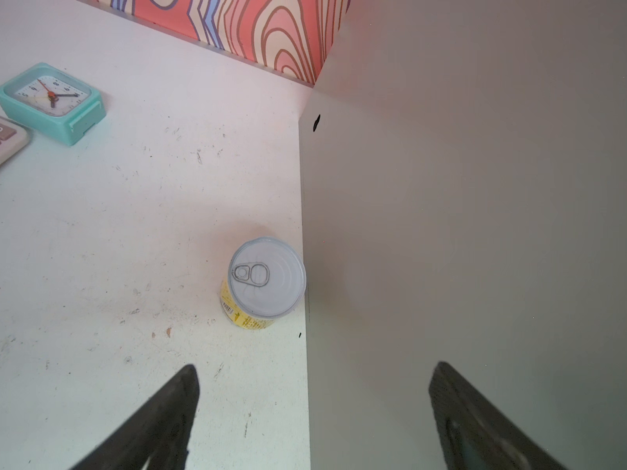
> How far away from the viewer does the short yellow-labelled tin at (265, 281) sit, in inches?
9.6
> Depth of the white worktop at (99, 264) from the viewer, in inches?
9.8
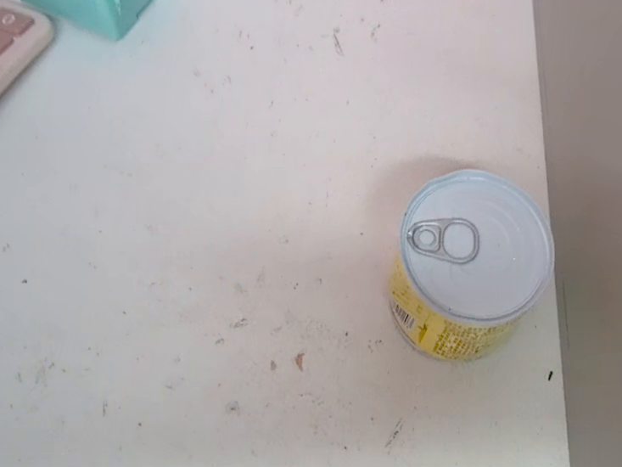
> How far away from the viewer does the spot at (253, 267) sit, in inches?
12.8
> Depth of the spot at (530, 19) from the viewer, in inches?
15.7
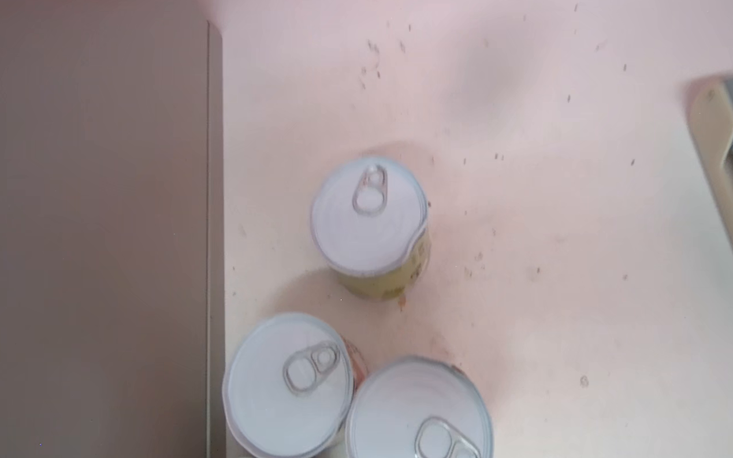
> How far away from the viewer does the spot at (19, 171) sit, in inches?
6.6
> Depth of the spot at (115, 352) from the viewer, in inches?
7.8
